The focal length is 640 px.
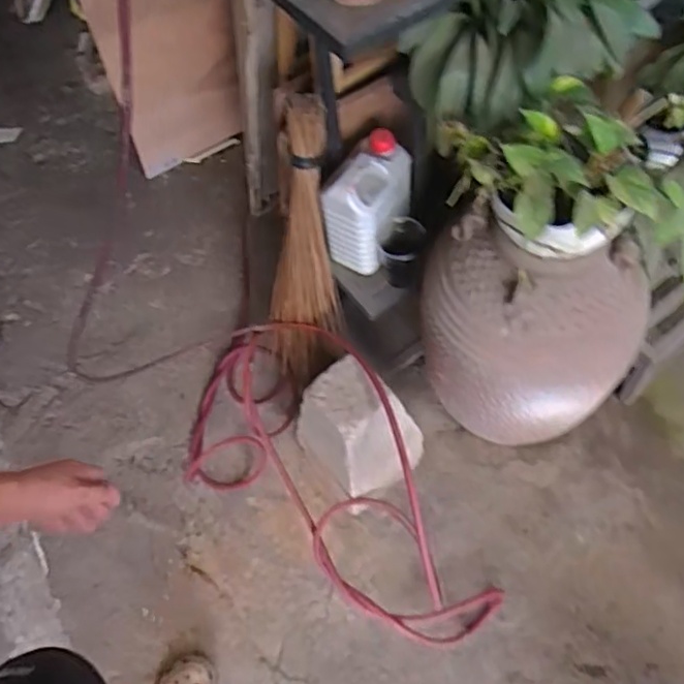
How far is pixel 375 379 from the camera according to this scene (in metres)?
1.184

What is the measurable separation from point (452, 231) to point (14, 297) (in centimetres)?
124.1

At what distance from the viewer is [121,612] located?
1.322 meters

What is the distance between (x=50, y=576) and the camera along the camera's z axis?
1374 millimetres

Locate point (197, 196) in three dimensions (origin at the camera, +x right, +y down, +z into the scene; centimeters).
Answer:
(-42.6, -43.2, 189.4)

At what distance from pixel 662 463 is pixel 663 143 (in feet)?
2.207

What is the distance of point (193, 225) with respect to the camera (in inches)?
69.24

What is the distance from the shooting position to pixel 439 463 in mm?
1388

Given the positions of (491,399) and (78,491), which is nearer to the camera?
(78,491)

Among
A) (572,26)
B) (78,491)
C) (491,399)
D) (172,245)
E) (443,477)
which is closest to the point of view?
(78,491)

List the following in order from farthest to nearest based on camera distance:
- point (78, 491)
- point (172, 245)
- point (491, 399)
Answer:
1. point (172, 245)
2. point (491, 399)
3. point (78, 491)

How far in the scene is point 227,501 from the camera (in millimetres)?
1402

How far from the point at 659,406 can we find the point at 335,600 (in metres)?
0.796

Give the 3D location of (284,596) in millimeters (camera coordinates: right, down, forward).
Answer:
(-108, 487, 1308)

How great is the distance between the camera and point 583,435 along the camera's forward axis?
1.389 m

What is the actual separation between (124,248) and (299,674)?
1.100 meters

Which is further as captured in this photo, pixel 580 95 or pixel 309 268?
pixel 309 268

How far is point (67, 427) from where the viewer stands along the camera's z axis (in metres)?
1.538

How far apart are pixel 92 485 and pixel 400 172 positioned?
0.720m

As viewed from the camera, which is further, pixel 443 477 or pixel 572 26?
pixel 443 477

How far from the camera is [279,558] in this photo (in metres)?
1.342

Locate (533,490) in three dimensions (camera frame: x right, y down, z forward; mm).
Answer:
(397, 303, 1354)

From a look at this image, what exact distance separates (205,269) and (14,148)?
0.795 meters
